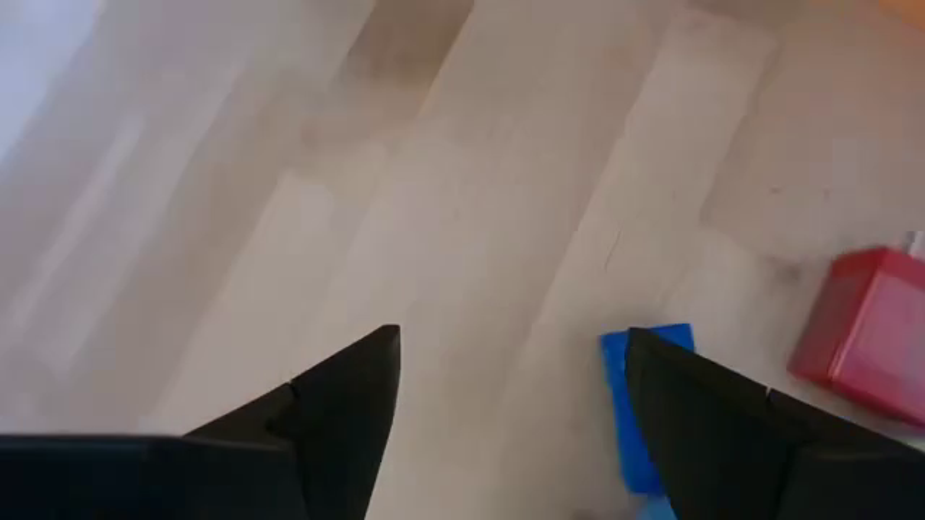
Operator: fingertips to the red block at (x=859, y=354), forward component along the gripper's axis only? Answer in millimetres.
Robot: approx. 52 mm
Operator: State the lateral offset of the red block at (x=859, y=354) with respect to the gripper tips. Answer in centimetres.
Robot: right: 13.3 cm
